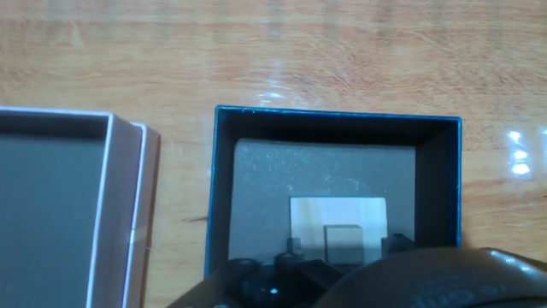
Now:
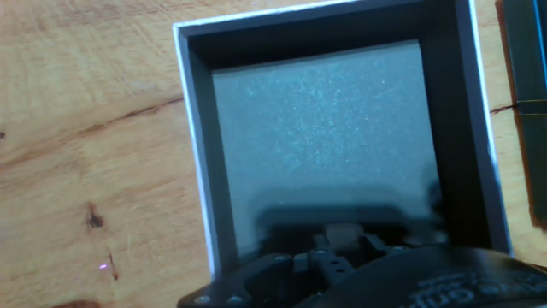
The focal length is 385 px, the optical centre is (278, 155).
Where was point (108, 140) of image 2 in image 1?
out of view
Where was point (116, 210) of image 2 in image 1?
out of view
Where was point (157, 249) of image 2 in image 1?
out of view
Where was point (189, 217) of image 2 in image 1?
out of view
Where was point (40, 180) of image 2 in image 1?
out of view
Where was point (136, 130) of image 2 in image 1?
out of view
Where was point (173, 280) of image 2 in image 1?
out of view
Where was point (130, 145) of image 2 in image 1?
out of view
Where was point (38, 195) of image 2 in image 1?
out of view
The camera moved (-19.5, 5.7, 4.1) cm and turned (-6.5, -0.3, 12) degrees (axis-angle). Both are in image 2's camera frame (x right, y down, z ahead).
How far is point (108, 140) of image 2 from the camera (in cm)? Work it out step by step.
Same point in image 1: out of view, so can't triangulate
Estimated depth ≈ 26.9 cm
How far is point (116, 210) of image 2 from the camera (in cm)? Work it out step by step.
Same point in image 1: out of view, so can't triangulate
Estimated depth ≈ 26.8 cm
